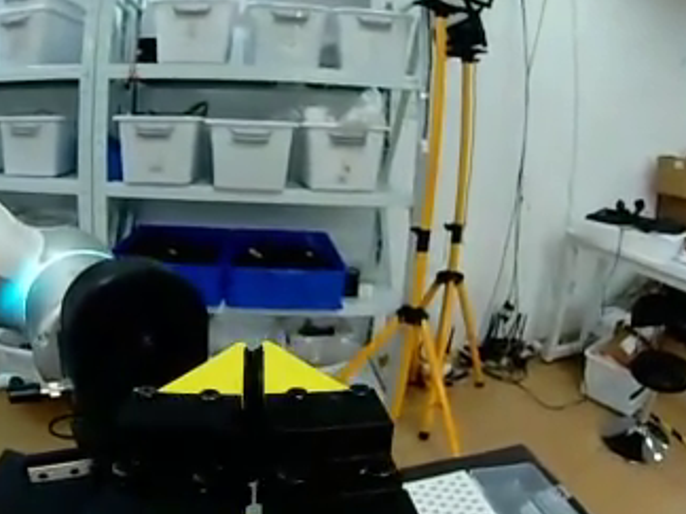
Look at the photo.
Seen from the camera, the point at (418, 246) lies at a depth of 153.8 centimeters.
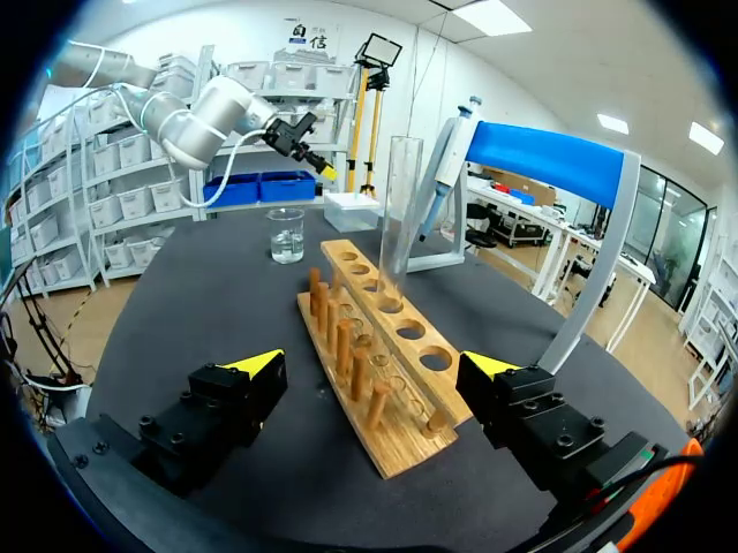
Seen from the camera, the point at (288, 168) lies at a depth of 205.9 centimeters.
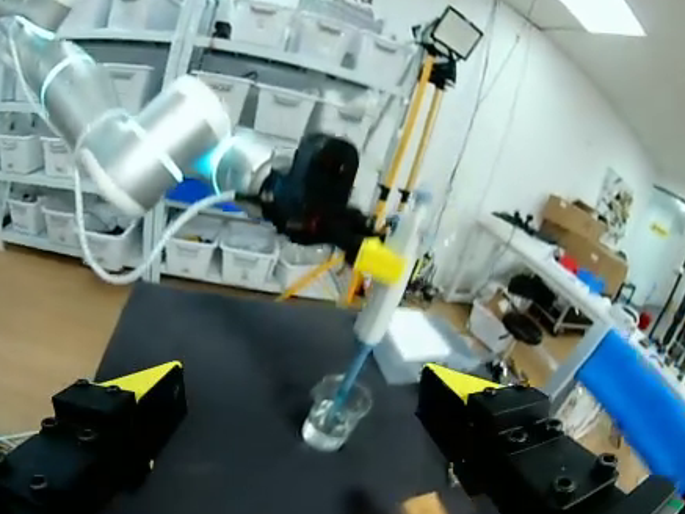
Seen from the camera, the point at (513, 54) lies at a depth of 215.6 centimeters.
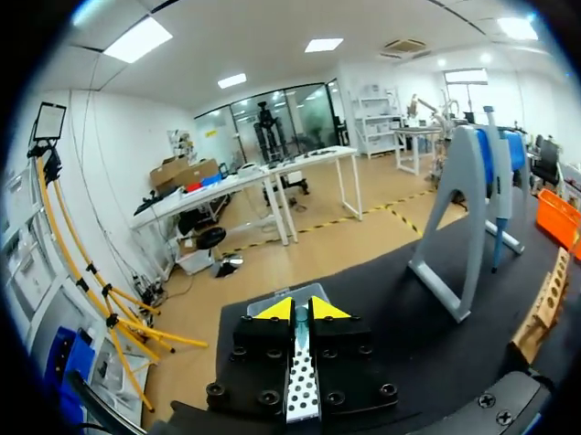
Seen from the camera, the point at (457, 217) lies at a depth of 146.3 centimeters.
